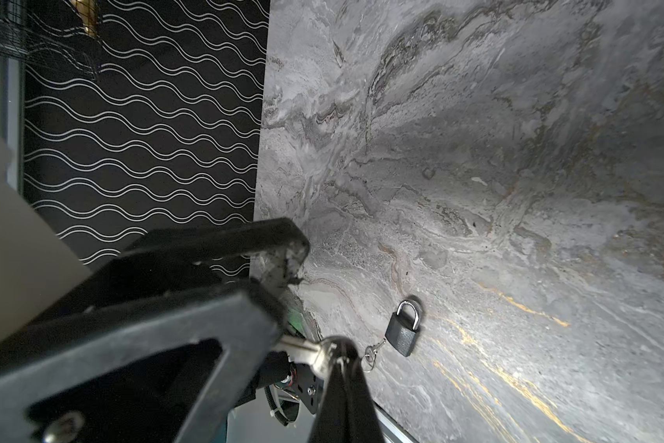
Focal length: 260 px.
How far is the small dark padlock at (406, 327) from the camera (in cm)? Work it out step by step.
Actual span ≈ 2.9 cm
Endpoints: (389, 321), (417, 331)
Apparent span = √((417 − 389)² + (331 − 321)²) = 30 px
Depth = focal length × actual span ÷ apparent span = 260 × 2.9 ÷ 30 = 25.1 cm
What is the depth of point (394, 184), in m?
0.293
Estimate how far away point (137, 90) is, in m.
0.516
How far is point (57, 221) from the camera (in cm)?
46.7
